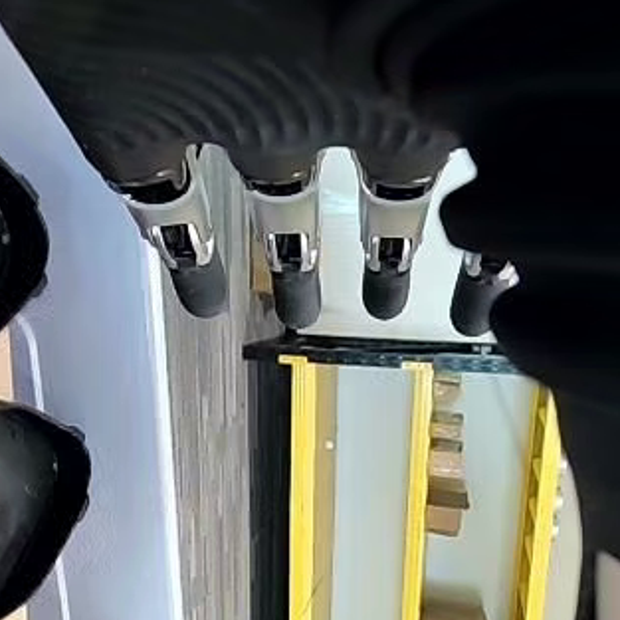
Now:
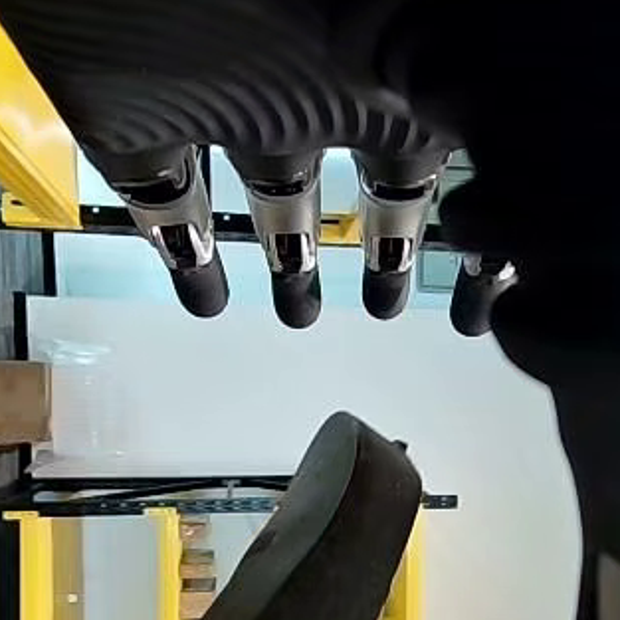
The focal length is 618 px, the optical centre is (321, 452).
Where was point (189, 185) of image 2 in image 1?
on the gripper
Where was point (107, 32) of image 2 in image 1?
on the gripper
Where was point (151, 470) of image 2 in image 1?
[405, 329]
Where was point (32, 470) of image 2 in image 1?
[297, 323]
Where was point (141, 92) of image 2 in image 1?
on the gripper
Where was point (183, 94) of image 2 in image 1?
on the gripper
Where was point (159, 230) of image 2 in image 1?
on the gripper
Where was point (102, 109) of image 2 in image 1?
on the gripper
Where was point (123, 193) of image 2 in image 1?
on the gripper
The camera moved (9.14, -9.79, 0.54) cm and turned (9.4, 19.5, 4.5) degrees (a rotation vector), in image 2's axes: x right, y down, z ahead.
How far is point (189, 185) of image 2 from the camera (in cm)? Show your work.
Same point in image 1: it moves with the camera, so can't triangulate
Estimated depth: about 13.3 cm
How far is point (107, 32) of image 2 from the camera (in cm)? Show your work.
Same point in image 1: it moves with the camera, so can't triangulate
Estimated depth: about 6.8 cm
